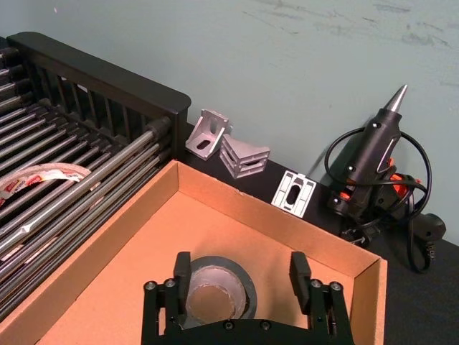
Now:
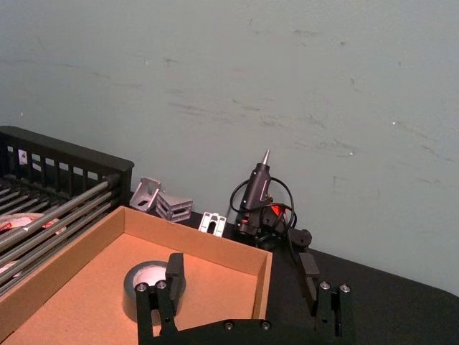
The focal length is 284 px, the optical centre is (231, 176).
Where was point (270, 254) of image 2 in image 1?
[384, 262]
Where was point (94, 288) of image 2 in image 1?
[137, 279]
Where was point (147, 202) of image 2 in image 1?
[209, 143]
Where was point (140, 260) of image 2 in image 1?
[197, 236]
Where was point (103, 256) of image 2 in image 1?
[151, 227]
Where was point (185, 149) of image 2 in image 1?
[265, 73]
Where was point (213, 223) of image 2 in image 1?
[296, 188]
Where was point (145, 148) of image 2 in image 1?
[209, 68]
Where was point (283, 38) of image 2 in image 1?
out of view
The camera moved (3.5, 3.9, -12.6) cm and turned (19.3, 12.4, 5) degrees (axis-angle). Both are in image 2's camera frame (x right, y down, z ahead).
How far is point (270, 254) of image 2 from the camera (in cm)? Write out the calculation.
Match in image 1: (384, 262)
Lens distortion: small
Corrected for the turn = (384, 262) rotated by (-19.3, -12.4, -5) degrees = (341, 355)
Shift in y = 355 - 254 = 101 px
Pixels from centre = 355 - 176 = 179 px
Depth = (focal length * move down - pixels from centre * move ahead) / shift = (284 * 3.9 - 179 * (-12.6)) / 101 = (1107.6 - (-2255.4)) / 101 = 3363 / 101 = 33.3 cm
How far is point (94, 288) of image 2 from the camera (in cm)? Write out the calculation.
Match in image 1: (137, 279)
Lens distortion: small
Corrected for the turn = (137, 279) rotated by (-19.3, -12.4, -5) degrees = (47, 446)
Shift in y = 446 - 288 = 158 px
Pixels from centre = 446 - 176 = 270 px
Depth = (focal length * move down - pixels from centre * move ahead) / shift = (284 * 3.9 - 270 * (-12.6)) / 158 = (1107.6 - (-3402)) / 158 = 4509.6 / 158 = 28.5 cm
